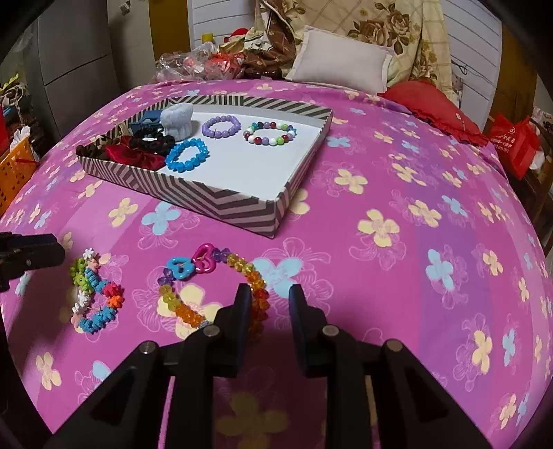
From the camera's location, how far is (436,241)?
154mm

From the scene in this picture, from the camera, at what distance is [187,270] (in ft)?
0.447

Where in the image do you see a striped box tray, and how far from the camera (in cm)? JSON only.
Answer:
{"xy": [221, 204], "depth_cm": 14.8}

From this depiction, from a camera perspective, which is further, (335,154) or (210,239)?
(335,154)

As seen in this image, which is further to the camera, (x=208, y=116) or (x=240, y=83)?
(x=240, y=83)

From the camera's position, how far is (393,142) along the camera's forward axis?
0.281m

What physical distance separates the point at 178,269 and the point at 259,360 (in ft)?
0.266

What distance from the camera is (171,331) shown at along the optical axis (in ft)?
0.373

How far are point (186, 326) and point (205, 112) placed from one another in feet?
1.196

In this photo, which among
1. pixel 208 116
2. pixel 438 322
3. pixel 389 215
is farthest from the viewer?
pixel 208 116

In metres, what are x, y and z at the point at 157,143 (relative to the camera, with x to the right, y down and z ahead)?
(-0.142, -0.121, 0.229)

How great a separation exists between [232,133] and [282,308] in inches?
9.38

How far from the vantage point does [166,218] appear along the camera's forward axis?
17.3cm

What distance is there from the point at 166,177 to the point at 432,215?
260 millimetres

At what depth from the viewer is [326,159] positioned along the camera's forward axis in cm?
23.0

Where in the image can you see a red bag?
(515, 142)

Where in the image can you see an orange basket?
(16,169)

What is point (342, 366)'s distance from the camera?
0.055 meters

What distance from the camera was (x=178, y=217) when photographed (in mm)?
173

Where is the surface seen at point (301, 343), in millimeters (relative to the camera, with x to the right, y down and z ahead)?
(14, 41, 74)
